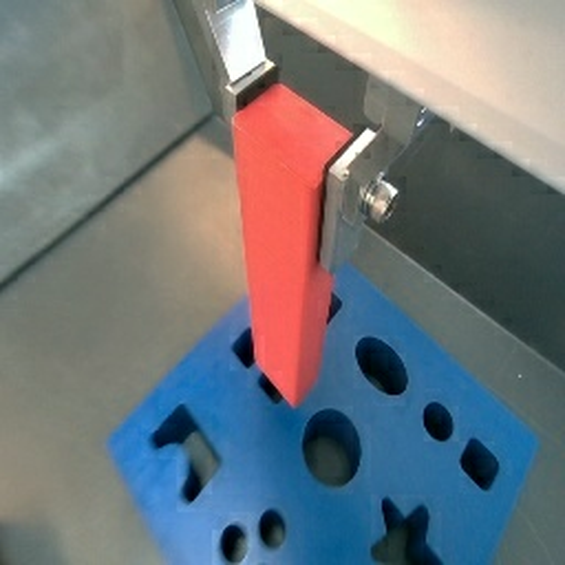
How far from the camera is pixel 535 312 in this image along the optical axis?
324 mm

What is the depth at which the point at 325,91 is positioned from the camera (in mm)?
388

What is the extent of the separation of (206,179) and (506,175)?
0.337 meters

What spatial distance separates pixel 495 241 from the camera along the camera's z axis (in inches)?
12.84

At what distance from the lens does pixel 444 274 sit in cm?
37.1

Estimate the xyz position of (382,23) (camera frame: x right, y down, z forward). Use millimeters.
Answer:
(24, -44, 77)

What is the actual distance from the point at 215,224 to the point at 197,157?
102mm

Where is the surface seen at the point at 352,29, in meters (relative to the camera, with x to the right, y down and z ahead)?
(0.018, -0.046, 0.083)

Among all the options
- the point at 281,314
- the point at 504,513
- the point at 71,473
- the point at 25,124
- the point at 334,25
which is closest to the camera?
the point at 334,25

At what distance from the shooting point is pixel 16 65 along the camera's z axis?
15.51 inches

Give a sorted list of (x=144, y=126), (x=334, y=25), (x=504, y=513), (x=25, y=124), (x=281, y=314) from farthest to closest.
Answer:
1. (x=144, y=126)
2. (x=25, y=124)
3. (x=504, y=513)
4. (x=281, y=314)
5. (x=334, y=25)

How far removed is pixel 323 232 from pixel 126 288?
0.312 meters

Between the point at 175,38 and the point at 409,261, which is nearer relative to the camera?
the point at 409,261

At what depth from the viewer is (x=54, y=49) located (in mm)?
413

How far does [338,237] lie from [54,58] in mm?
453

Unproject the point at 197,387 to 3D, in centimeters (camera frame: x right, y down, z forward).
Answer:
(-6.4, 6.4, 27.9)

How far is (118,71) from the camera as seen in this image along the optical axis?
0.452 m

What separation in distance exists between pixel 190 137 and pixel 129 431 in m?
0.340

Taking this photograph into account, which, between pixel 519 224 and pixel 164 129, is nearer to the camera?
pixel 519 224

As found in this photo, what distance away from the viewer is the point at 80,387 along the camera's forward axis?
0.330 m

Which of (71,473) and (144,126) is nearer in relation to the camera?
(71,473)

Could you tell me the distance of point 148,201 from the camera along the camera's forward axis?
1.450 ft

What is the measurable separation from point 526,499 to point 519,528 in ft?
0.064
